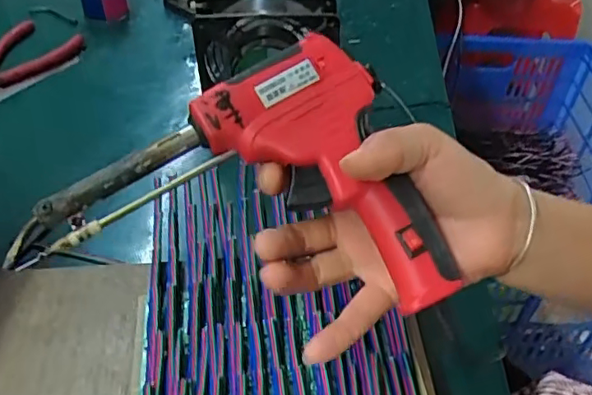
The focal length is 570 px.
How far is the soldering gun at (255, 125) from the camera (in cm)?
30.0
